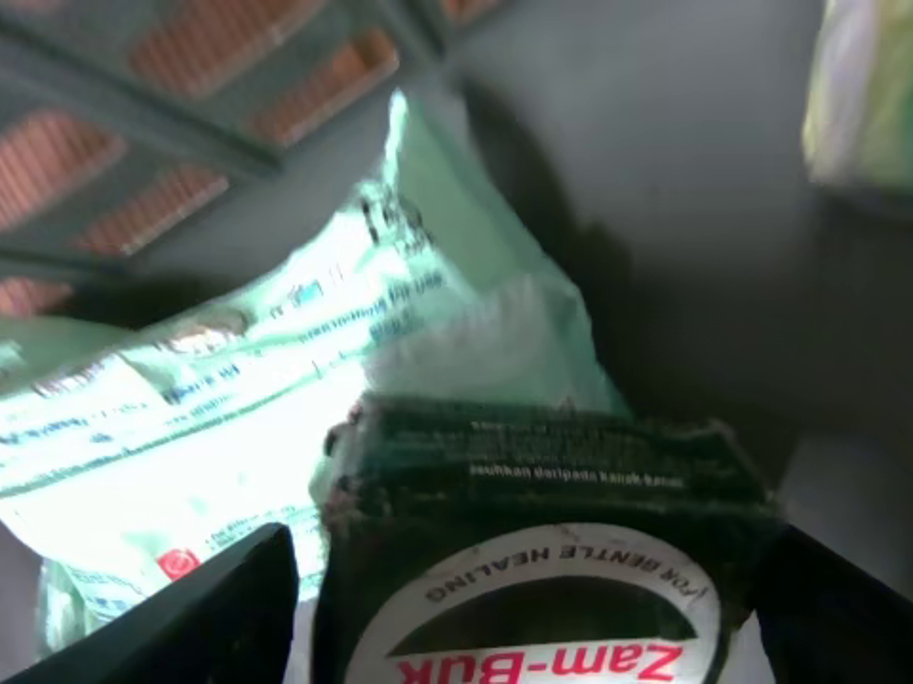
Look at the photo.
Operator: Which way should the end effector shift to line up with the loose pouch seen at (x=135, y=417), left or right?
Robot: Left.
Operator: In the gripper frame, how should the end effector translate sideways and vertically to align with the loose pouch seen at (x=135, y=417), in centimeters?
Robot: Left 5.7 centimeters / up 2.1 centimeters.
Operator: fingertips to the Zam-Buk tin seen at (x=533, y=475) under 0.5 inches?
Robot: Nope.
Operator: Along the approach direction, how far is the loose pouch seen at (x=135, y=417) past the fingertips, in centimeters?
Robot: Approx. 0.7 centimeters.
